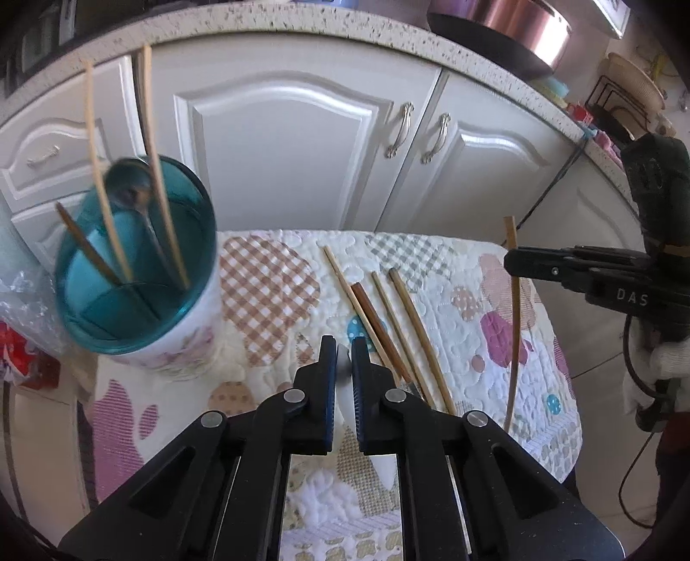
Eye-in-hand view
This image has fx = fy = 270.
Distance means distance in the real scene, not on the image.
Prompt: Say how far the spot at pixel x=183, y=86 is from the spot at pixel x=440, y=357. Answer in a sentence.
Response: The spot at pixel x=440, y=357 lies at a distance from the spot at pixel x=183, y=86 of about 47.2 cm.

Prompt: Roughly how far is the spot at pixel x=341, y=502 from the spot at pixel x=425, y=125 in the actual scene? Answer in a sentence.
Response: Measured in 3D, the distance from the spot at pixel x=341, y=502 to the spot at pixel x=425, y=125 is 50.7 cm.

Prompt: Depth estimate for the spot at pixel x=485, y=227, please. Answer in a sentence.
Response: The distance between the camera and the spot at pixel x=485, y=227 comes out to 62.8 cm.

